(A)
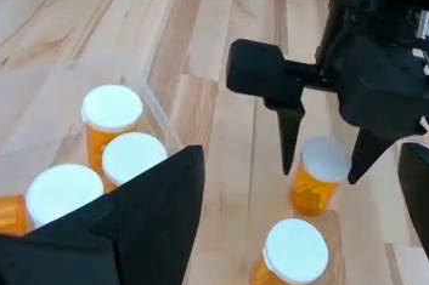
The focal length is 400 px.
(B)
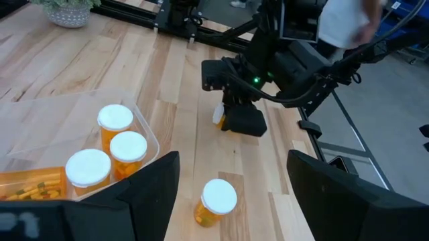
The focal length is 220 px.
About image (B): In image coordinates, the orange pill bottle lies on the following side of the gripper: left.
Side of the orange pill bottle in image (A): right.
